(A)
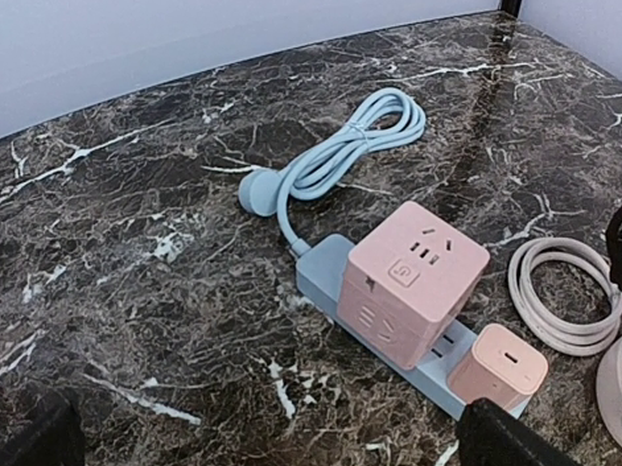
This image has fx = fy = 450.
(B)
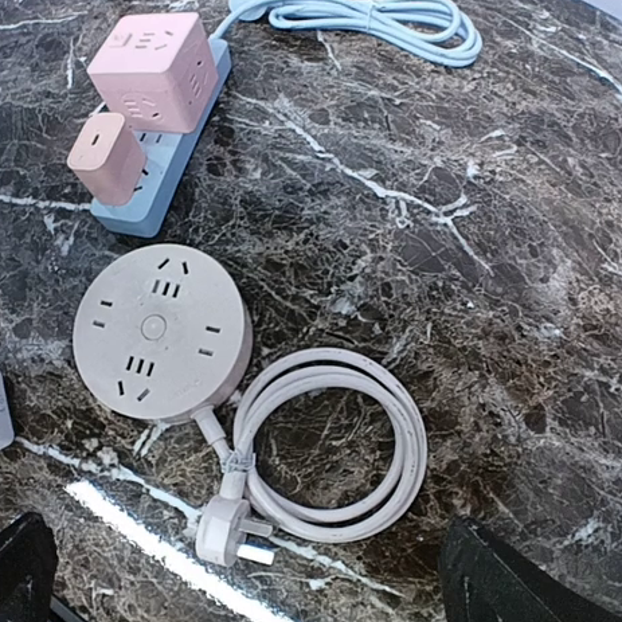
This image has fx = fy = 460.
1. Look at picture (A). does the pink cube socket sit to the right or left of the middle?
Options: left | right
right
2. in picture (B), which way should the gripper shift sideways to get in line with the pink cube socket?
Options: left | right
left
